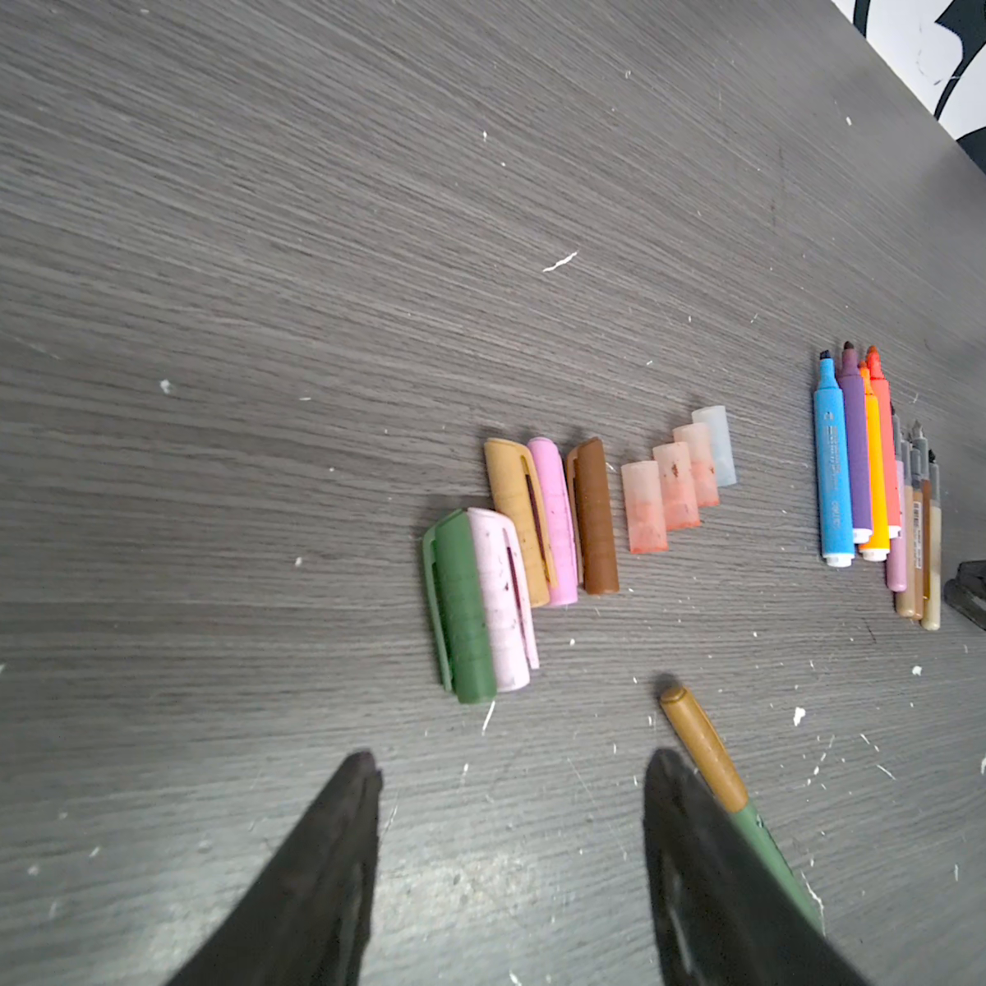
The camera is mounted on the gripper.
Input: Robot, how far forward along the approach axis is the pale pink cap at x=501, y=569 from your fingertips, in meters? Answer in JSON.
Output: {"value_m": 0.09}
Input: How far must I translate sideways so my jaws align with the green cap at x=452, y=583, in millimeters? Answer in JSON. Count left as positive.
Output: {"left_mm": 16}
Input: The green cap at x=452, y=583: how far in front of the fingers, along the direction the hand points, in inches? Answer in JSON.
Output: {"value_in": 3}
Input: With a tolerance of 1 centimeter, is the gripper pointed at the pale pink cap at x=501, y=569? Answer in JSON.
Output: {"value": false}
